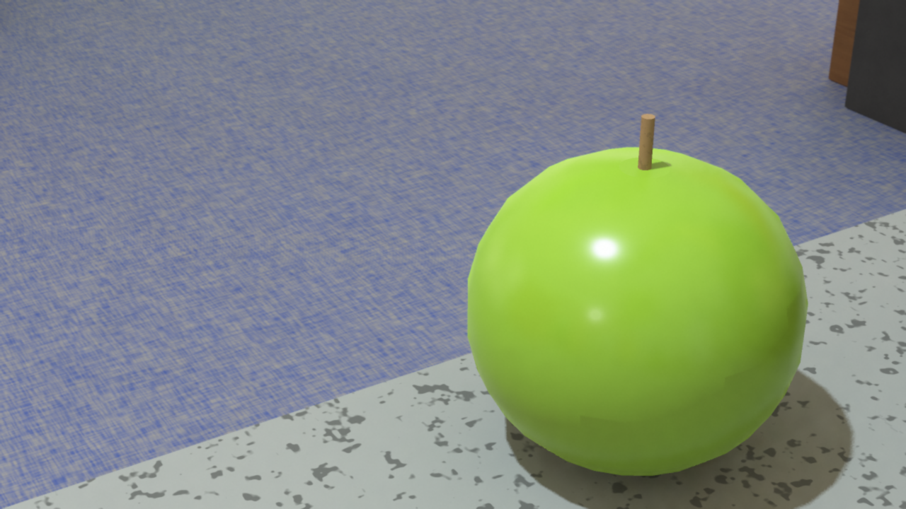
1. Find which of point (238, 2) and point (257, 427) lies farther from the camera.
Point (238, 2)
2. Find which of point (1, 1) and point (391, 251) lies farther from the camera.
Point (1, 1)
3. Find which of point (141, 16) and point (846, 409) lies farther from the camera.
Point (141, 16)
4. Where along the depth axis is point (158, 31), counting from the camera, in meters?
Around 2.74 meters
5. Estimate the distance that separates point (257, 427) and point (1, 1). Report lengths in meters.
Around 2.82 meters
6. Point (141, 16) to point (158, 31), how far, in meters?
Around 0.10 meters
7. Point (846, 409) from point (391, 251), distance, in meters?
Around 1.64 meters
